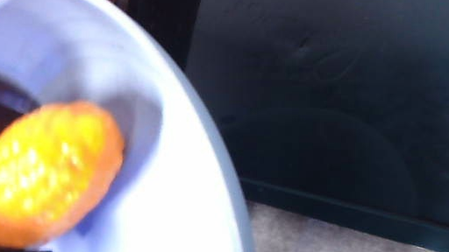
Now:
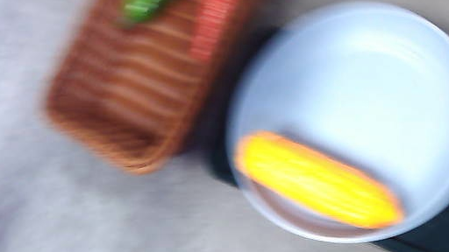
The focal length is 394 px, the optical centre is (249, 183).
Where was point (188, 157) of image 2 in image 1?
hidden
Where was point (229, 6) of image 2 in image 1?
out of view
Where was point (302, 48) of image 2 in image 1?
out of view
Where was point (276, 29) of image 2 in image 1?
out of view
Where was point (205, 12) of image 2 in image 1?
out of view
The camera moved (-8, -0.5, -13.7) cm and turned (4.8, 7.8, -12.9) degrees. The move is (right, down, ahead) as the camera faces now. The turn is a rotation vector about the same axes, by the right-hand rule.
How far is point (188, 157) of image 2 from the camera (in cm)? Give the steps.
Same point in image 1: hidden, so can't triangulate
Depth by eye ≈ 40.9 cm
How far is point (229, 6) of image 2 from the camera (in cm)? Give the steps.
Same point in image 1: out of view, so can't triangulate
Depth by eye ≈ 35.2 cm
